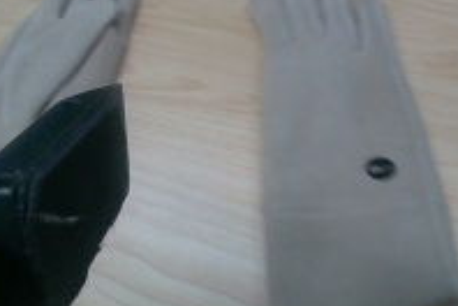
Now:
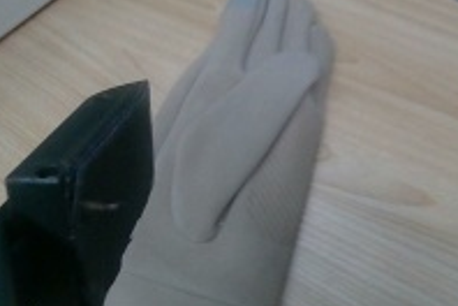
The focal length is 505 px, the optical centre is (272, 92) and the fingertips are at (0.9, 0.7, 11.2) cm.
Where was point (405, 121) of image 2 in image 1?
[190, 39]
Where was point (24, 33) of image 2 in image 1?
out of view
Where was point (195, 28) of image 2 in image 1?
[29, 1]
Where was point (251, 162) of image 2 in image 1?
[66, 78]
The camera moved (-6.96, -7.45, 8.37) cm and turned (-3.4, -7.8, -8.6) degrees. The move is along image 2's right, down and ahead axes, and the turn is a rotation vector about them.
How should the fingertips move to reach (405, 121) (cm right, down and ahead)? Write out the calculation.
In image 1: (190, 39)
Lens distortion: small
Corrected for the turn = (190, 39) rotated by (3.4, 7.8, 8.6) degrees = (270, 3)
Shift in x = 270 - 405 = -135 px
Pixels from centre = 270 - 272 = -2 px
Depth = (focal length * move right - pixels from centre * move ahead) / shift = (505 * (-6.96) - (-2) * 8.37) / (-135) = (-3514.8 - (-16.74)) / (-135) = -3498.06 / (-135) = 25.9 cm
Right of the camera = (x - centre x) * depth / focal length = (405 - 272) * 25.9 / 505 = 6.8 cm
Down from the camera = (y - centre y) * depth / focal length = (121 - 92) * 25.9 / 505 = 1.5 cm
Offset = (right, down, depth) - fingertips = (6.8, 1.5, 25.9) - (0.9, 0.7, 11.2) = (5.9, 0.8, 14.7) cm
Would the fingertips close on that exact spot? no
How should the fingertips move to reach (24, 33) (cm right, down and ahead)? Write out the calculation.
In image 1: out of view, so can't triangulate
Estimated depth: about 31.3 cm
Right of the camera = (x - centre x) * depth / focal length = (24 - 272) * 31.3 / 505 = -15.4 cm
Down from the camera = (y - centre y) * depth / focal length = (33 - 92) * 31.3 / 505 = -3.7 cm
Offset = (right, down, depth) - fingertips = (-15.4, -3.7, 31.3) - (0.9, 0.7, 11.2) = (-16.3, -4.4, 20.1) cm
Would the fingertips close on that exact spot? no
